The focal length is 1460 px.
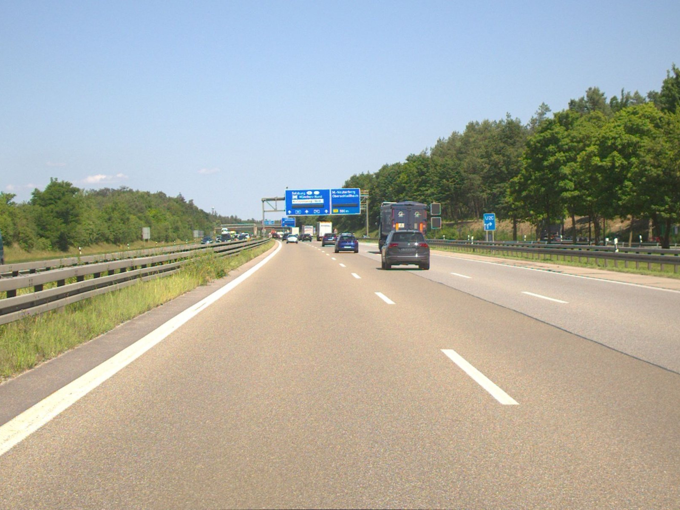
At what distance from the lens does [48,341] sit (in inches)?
686

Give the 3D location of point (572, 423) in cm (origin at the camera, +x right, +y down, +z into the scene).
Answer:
(183, 132, 1151)

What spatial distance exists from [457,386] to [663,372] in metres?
2.58

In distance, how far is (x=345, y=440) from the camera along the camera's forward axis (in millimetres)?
10450

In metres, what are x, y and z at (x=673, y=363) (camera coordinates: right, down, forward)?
(3.76, 1.22, 16.47)

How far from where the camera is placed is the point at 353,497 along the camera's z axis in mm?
8272

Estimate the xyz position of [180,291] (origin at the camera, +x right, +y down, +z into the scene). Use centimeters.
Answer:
(-345, 79, 3146)

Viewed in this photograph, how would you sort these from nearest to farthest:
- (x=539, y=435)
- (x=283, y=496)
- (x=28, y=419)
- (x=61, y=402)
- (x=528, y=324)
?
1. (x=283, y=496)
2. (x=539, y=435)
3. (x=28, y=419)
4. (x=61, y=402)
5. (x=528, y=324)

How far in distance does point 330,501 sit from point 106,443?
103 inches

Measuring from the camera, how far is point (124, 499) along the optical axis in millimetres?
8144

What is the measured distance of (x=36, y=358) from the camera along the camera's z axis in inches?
623

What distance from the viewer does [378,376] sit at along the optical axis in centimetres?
1496

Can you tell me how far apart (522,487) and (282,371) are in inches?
283

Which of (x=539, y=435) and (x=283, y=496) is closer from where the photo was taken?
(x=283, y=496)

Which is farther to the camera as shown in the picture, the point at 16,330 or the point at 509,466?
the point at 16,330

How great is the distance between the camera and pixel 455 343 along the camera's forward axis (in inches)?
761

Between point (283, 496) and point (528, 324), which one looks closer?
point (283, 496)

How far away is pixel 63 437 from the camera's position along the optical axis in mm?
10600

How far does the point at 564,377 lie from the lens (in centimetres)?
1499

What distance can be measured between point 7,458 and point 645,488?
4.12 m

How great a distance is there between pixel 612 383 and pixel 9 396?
5802 mm

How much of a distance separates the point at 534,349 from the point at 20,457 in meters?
9.89

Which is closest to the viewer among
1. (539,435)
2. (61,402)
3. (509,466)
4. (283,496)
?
(283,496)
